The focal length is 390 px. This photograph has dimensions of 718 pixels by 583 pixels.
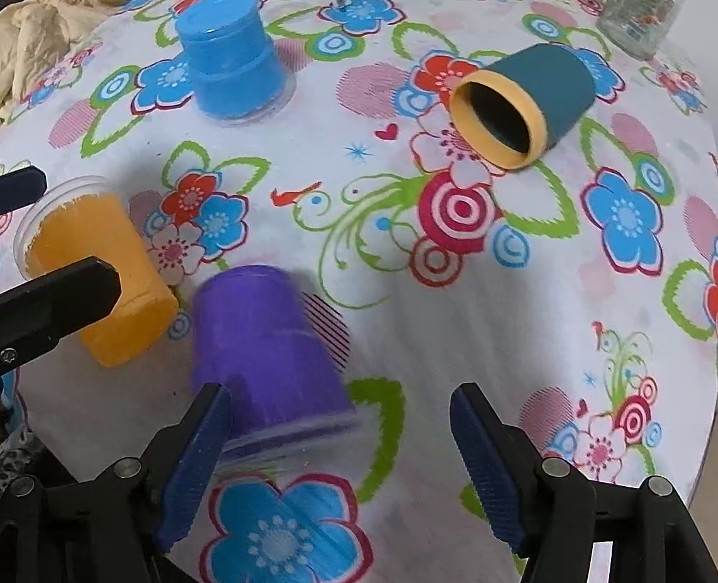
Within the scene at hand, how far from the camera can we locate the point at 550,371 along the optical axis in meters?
0.190

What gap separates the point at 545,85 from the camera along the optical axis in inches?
7.54

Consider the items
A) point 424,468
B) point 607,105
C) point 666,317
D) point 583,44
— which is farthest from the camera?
point 583,44

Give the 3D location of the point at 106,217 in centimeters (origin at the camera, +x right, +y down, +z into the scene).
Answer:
(-12.3, -3.6, 15.7)

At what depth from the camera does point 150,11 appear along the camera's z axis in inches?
12.38

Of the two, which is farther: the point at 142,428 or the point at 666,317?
the point at 666,317

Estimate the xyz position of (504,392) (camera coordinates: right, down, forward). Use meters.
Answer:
(0.076, 0.052, 0.187)

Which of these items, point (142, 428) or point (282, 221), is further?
point (282, 221)

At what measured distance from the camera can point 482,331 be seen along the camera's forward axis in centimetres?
19.7

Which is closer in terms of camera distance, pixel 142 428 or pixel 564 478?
pixel 564 478

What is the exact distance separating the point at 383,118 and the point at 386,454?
20.8 cm

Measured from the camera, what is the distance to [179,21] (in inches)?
7.00

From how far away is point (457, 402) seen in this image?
0.344ft

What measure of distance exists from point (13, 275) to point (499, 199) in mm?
350

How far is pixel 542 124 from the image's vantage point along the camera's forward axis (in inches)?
7.38

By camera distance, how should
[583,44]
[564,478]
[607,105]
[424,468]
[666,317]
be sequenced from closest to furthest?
[564,478], [424,468], [666,317], [607,105], [583,44]

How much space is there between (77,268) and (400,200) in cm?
17.7

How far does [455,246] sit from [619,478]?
0.171m

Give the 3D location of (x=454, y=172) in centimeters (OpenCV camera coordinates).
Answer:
(6.1, -7.5, 23.1)

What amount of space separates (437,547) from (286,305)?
141 mm

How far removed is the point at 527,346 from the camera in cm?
19.4

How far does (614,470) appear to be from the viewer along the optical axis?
6.70 inches

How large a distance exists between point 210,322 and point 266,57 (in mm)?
176
